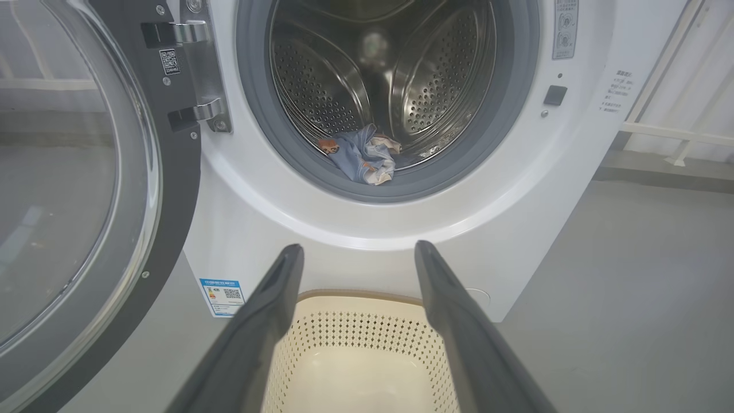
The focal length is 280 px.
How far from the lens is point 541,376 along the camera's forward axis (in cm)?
48.0

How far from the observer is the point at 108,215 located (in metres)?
0.204

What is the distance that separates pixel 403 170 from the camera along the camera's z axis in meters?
0.416

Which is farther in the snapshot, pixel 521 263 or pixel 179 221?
pixel 521 263

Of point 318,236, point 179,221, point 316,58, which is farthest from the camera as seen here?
point 316,58

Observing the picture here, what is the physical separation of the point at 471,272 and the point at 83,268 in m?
0.454

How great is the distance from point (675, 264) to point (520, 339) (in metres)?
0.598

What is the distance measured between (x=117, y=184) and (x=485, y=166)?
378mm

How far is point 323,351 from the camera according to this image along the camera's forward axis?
489mm

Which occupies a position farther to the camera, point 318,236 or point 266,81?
point 318,236

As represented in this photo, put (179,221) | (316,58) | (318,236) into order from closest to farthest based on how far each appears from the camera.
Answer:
(179,221) → (318,236) → (316,58)

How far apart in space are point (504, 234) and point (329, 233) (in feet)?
0.828

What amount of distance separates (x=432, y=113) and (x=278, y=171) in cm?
37.0

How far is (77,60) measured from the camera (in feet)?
0.539

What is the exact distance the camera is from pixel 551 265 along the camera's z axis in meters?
0.705

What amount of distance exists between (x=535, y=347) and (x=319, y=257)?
17.59 inches

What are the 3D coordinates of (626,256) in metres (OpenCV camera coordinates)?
(0.709, 0.158, 0.753)

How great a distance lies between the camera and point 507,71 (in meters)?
0.304

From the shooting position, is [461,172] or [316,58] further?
[316,58]

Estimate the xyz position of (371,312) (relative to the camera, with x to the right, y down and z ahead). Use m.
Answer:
(0.003, 0.185, 0.458)

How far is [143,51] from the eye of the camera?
0.208 m

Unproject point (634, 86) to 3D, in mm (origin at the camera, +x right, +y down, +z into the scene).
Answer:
(288, -123, 293)

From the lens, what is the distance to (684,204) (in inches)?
40.43
